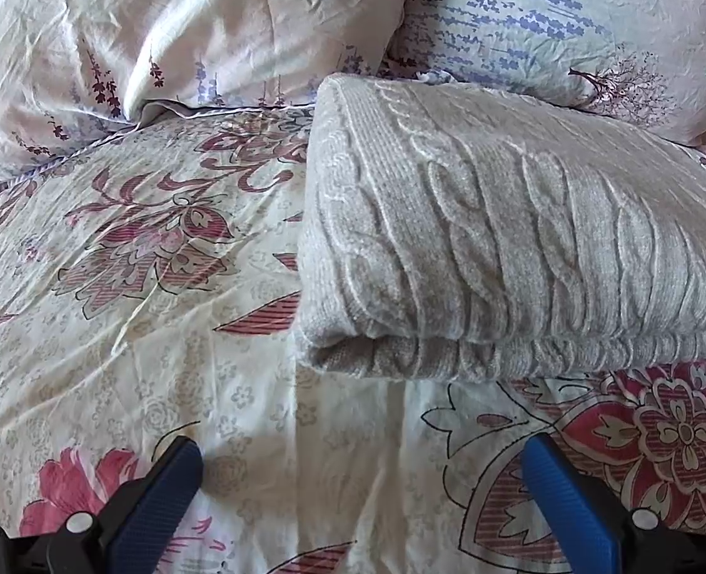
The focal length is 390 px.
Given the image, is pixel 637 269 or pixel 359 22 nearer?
pixel 637 269

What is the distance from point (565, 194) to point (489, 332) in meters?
0.044

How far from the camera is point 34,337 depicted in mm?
133

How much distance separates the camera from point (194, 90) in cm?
25.6

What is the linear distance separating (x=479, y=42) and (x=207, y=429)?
12.67 inches

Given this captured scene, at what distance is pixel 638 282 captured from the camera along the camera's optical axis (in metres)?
0.088

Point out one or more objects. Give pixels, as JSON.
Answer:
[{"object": "grey cable-knit sweater", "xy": [541, 239]}]

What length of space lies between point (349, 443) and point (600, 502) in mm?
71

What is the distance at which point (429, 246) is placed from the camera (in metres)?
0.088

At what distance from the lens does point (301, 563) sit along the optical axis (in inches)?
3.20

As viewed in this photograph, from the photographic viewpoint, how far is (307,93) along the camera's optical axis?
26.2 cm

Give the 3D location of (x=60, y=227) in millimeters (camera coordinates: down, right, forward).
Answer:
(-46, -187, 194)

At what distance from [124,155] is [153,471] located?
0.831 feet

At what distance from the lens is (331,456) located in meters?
0.103

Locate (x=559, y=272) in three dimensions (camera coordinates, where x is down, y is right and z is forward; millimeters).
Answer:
(-5, 53, 89)

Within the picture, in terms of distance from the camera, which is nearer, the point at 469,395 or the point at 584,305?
the point at 584,305

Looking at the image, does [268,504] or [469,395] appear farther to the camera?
[469,395]

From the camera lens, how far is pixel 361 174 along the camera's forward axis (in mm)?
96
